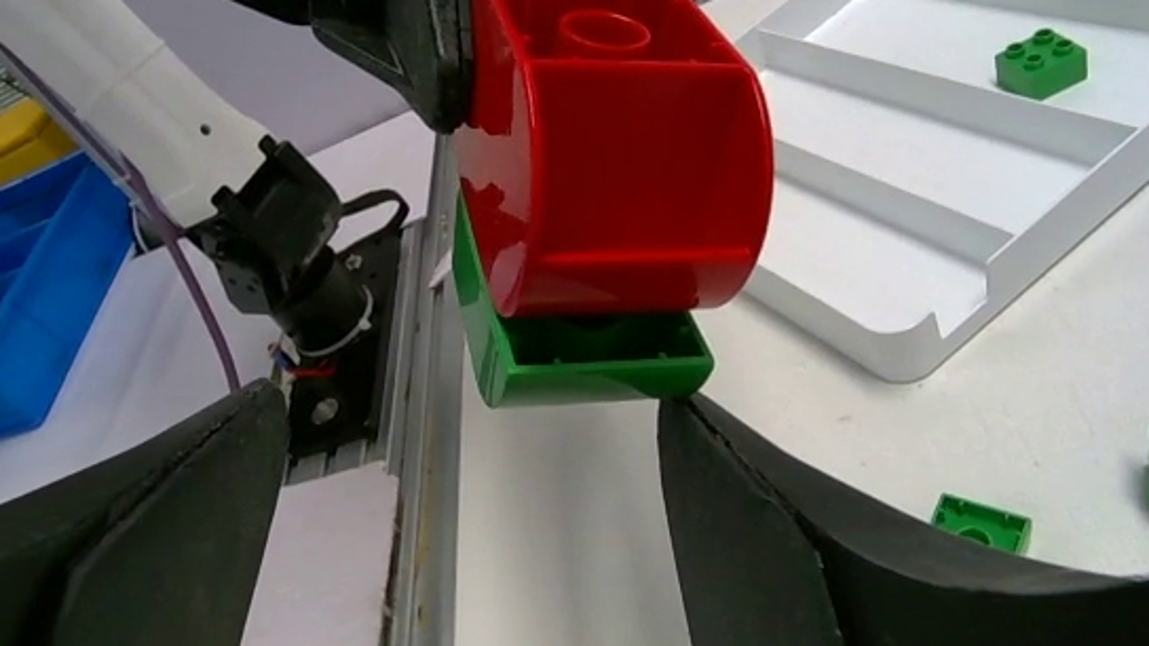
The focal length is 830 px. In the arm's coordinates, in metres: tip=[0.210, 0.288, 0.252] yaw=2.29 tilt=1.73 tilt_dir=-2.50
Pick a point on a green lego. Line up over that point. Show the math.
Green lego: pixel (1042, 64)
Going straight down, the gripper lands: below the picture
Error right in the picture ≈ 0.239 m
Error up in the picture ≈ 0.323 m
Picture right, in the arm's axes = (cos(yaw), sin(yaw)) = (cos(2.29), sin(2.29)) = (-0.659, 0.752)
Picture up, in the arm's axes = (-sin(yaw), cos(yaw)) = (-0.752, -0.659)
Move = error right × picture right + error up × picture up = 0.239 × (-0.659, 0.752) + 0.323 × (-0.752, -0.659) = (-0.400, -0.033) m
New position = tip + move = (0.210, 0.288) + (-0.400, -0.033) = (-0.190, 0.255) m
Length of the move = √((-0.400)² + (-0.033)²) = 0.401 m
Lined up to begin with (within 0.02 m)? 0.401 ≥ 0.02, so no
